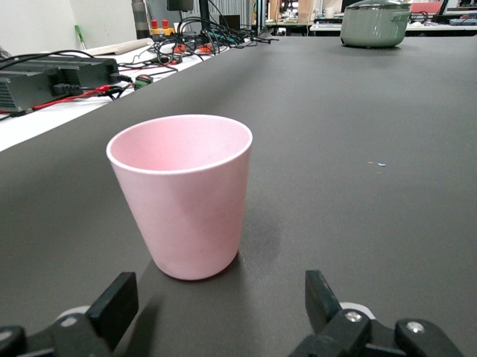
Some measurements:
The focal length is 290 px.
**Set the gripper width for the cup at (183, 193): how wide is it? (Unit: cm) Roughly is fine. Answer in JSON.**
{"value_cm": 6}

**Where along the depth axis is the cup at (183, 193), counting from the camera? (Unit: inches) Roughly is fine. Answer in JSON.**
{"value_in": 5}

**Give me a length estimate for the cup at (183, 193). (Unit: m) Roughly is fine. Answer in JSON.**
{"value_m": 0.10}

